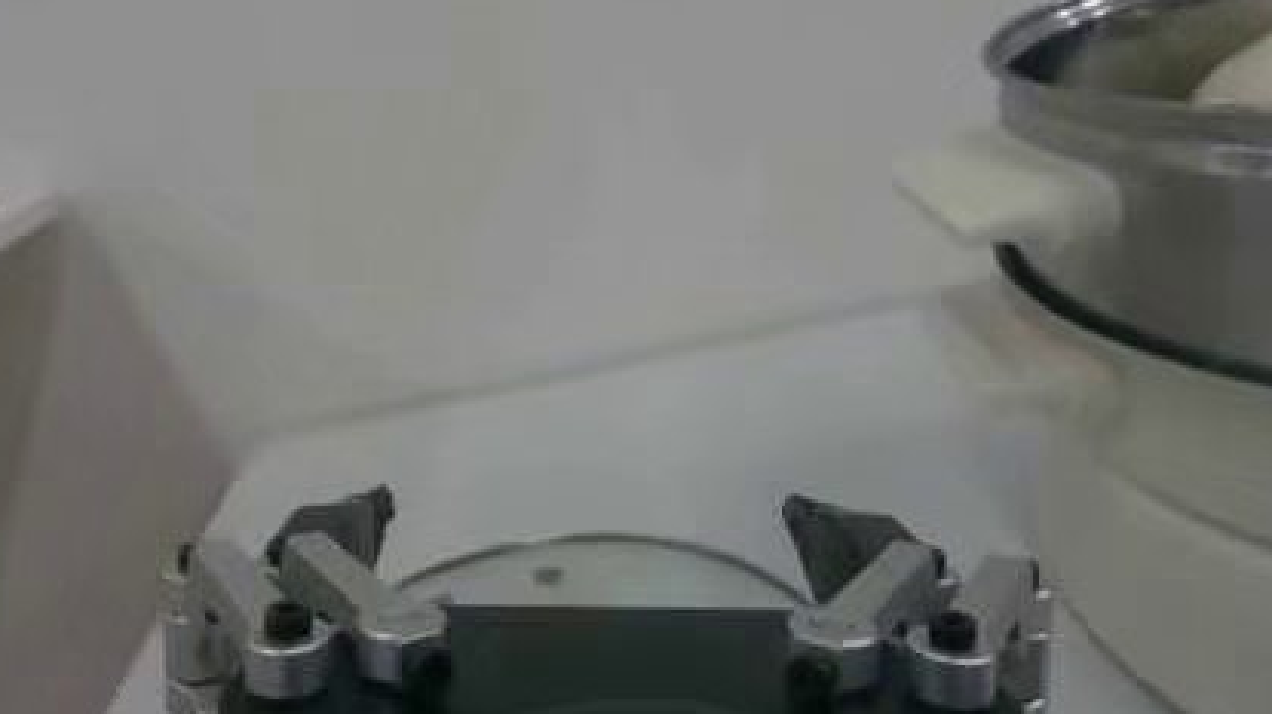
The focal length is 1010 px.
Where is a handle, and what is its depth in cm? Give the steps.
Location: (1009, 194)
Edges: (895, 180), (1118, 197)
Span in pixels = sqrt((1118 - 895)^2 + (197 - 180)^2) = 224 px
Physical span: about 7.1 cm
Depth = focal length * physical span / span in pixels = 1010 * 7.1 / 224 = 32.0 cm
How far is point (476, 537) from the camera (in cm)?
54.5
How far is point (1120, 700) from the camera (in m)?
0.357
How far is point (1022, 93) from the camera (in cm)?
31.8
